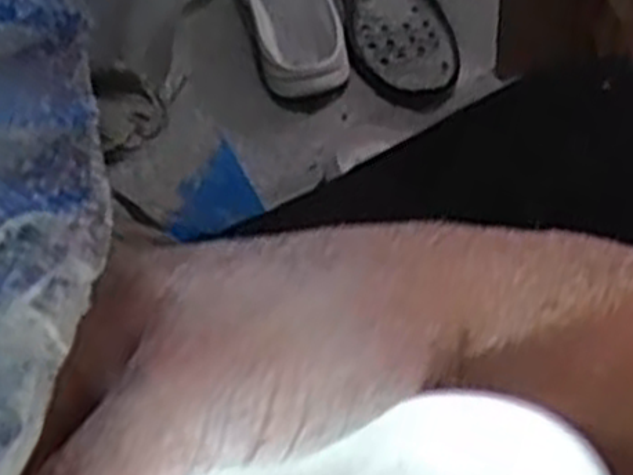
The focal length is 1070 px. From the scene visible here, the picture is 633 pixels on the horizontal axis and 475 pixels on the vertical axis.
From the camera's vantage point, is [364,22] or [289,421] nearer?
[289,421]

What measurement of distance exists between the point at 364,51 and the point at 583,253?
88.3 cm

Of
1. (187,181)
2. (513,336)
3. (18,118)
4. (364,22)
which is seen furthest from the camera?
(364,22)

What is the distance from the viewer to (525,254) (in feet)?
0.849

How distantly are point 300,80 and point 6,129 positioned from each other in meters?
0.977

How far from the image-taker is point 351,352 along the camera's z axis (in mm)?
222

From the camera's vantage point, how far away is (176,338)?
0.729ft

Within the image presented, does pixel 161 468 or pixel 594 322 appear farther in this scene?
pixel 594 322

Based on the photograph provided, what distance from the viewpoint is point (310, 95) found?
1095 millimetres

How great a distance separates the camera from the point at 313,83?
1089 millimetres

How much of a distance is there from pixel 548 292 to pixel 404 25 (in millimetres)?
923

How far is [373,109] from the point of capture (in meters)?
1.087

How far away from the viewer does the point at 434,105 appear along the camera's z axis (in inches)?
42.87

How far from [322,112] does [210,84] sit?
126 millimetres

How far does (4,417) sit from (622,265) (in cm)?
17.2

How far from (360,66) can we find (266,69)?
103 mm

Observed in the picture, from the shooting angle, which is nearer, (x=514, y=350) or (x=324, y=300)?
(x=324, y=300)

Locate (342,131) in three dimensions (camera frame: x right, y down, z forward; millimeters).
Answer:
(26, -108, 1085)

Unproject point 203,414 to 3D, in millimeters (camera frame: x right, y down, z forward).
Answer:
(-22, 35, 217)

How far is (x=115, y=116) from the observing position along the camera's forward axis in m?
1.092

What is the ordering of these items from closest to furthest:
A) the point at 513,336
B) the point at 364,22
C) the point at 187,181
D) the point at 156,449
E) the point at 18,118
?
1. the point at 18,118
2. the point at 156,449
3. the point at 513,336
4. the point at 187,181
5. the point at 364,22

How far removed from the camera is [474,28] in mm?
1167

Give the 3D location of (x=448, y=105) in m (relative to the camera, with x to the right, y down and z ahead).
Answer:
(0.137, -0.137, 1.096)
